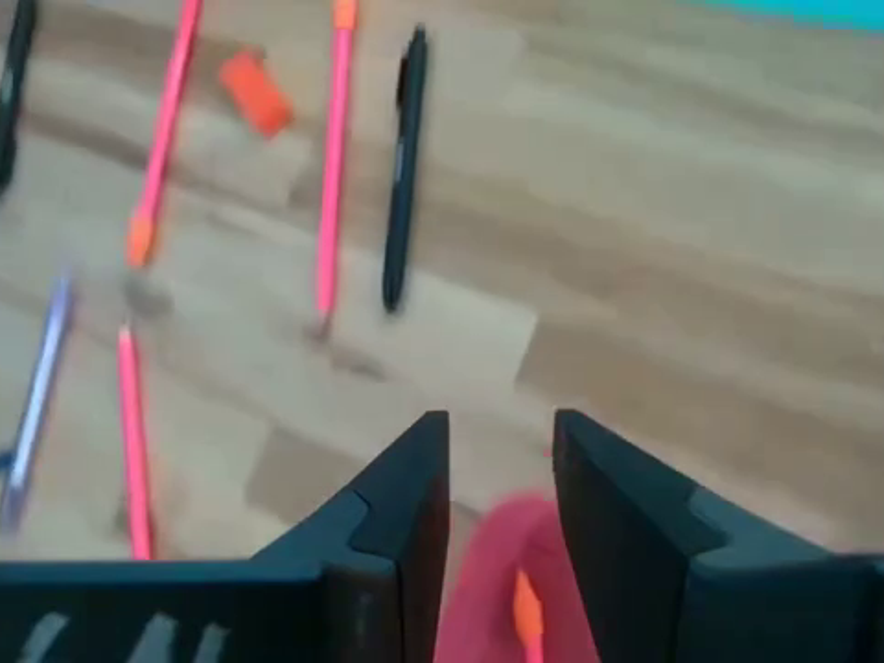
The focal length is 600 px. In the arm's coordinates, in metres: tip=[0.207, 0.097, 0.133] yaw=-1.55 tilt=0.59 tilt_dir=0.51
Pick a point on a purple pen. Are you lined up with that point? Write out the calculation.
Purple pen: at (17, 487)
Where the gripper would land: (584, 428)
Error right in the image ≈ -0.301 m
Error up in the image ≈ -0.033 m
Image right, in the arm's axes = (cos(yaw), sin(yaw)) = (cos(-1.55), sin(-1.55)) = (0.021, -1.000)
Image up, in the arm's axes = (-sin(yaw), cos(yaw)) = (1.000, 0.021)
Move = error right · image right + error up · image up = -0.301 · (0.021, -1.000) + (-0.033) · (1.000, 0.021) = (-0.039, 0.300) m
Target = tip + move = (0.207, 0.097) + (-0.039, 0.300) = (0.168, 0.397) m
Distance to move = √((-0.039)² + 0.300²) = 0.303 m
Lined up (within 0.02 m)? 0.303 ≥ 0.02, so no
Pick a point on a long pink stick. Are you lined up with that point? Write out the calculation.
Long pink stick: at (339, 48)
Where the gripper would land: (584, 428)
Error right in the image ≈ -0.118 m
Error up in the image ≈ 0.194 m
Image right, in the arm's axes = (cos(yaw), sin(yaw)) = (cos(-1.55), sin(-1.55)) = (0.021, -1.000)
Image up, in the arm's axes = (-sin(yaw), cos(yaw)) = (1.000, 0.021)
Move = error right · image right + error up · image up = -0.118 · (0.021, -1.000) + 0.194 · (1.000, 0.021) = (0.192, 0.122) m
Target = tip + move = (0.207, 0.097) + (0.192, 0.122) = (0.399, 0.219) m
Distance to move = √(0.192² + 0.122²) = 0.227 m
Lined up (within 0.02 m)? 0.227 ≥ 0.02, so no
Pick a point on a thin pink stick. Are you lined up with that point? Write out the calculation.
Thin pink stick: at (127, 348)
Where the gripper would land: (584, 428)
Error right in the image ≈ -0.235 m
Error up in the image ≈ 0.041 m
Image right, in the arm's axes = (cos(yaw), sin(yaw)) = (cos(-1.55), sin(-1.55)) = (0.021, -1.000)
Image up, in the arm's axes = (-sin(yaw), cos(yaw)) = (1.000, 0.021)
Move = error right · image right + error up · image up = -0.235 · (0.021, -1.000) + 0.041 · (1.000, 0.021) = (0.036, 0.236) m
Target = tip + move = (0.207, 0.097) + (0.036, 0.236) = (0.243, 0.333) m
Distance to move = √(0.036² + 0.236²) = 0.239 m
Lined up (within 0.02 m)? 0.239 ≥ 0.02, so no
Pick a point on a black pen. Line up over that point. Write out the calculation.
Black pen: at (413, 65)
Where the gripper would land: (584, 428)
Error right in the image ≈ -0.076 m
Error up in the image ≈ 0.178 m
Image right, in the arm's axes = (cos(yaw), sin(yaw)) = (cos(-1.55), sin(-1.55)) = (0.021, -1.000)
Image up, in the arm's axes = (-sin(yaw), cos(yaw)) = (1.000, 0.021)
Move = error right · image right + error up · image up = -0.076 · (0.021, -1.000) + 0.178 · (1.000, 0.021) = (0.176, 0.080) m
Target = tip + move = (0.207, 0.097) + (0.176, 0.080) = (0.383, 0.177) m
Distance to move = √(0.176² + 0.080²) = 0.193 m
Lined up to begin with (within 0.02 m)? 0.193 ≥ 0.02, so no
